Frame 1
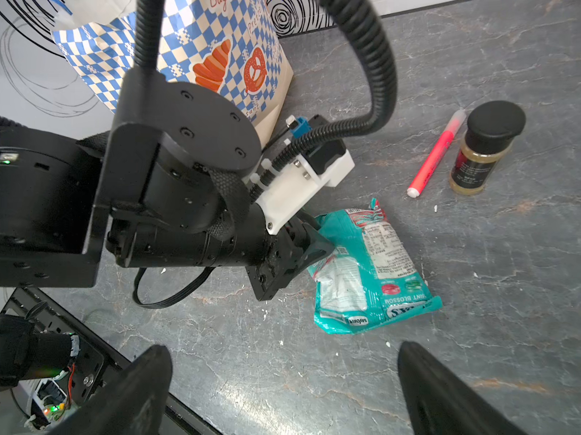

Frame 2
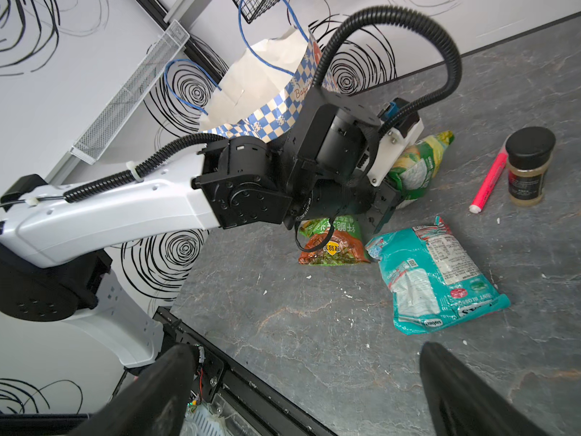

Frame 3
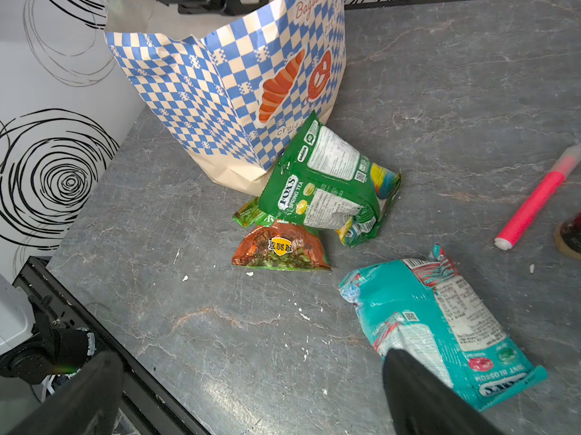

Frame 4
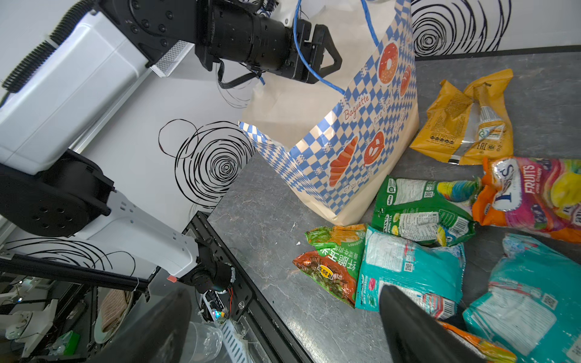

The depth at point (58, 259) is 54.9 centimeters.
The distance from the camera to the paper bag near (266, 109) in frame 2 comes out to 35.5 centimeters.
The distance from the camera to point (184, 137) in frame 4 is 66.1 centimeters.
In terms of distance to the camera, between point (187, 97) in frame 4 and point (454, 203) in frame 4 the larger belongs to point (187, 97) in frame 4.
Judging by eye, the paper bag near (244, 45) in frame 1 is 28.6 centimeters from the camera.
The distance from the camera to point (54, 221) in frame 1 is 11.7 centimeters.
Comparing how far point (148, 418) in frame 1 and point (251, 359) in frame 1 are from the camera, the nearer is point (148, 418) in frame 1.
